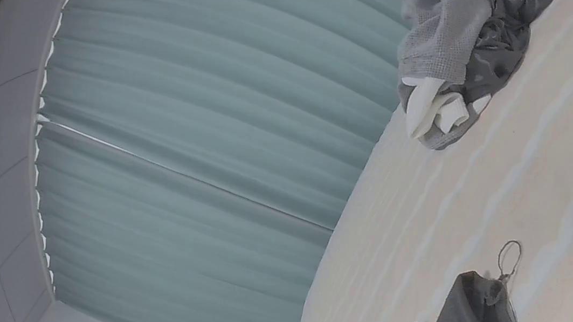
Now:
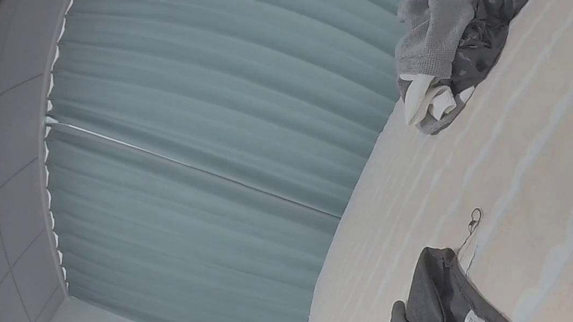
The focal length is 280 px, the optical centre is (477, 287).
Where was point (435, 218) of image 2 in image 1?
[445, 255]
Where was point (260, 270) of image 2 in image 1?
[250, 282]
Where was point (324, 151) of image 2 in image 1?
[318, 161]
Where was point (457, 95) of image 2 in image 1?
[470, 104]
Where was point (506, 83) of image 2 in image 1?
[536, 92]
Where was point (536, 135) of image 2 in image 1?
out of view
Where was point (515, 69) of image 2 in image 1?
[547, 75]
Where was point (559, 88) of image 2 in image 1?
out of view
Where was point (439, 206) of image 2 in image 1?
[450, 241]
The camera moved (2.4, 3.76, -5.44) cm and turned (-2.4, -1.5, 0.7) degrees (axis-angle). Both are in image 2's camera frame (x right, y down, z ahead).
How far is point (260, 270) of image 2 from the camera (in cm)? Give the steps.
In image 1: (250, 282)
Lens distortion: too large to triangulate
Estimated depth ≈ 171.1 cm
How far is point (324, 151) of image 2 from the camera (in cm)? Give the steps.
In image 1: (318, 161)
Lens distortion: too large to triangulate
Estimated depth ≈ 137.7 cm
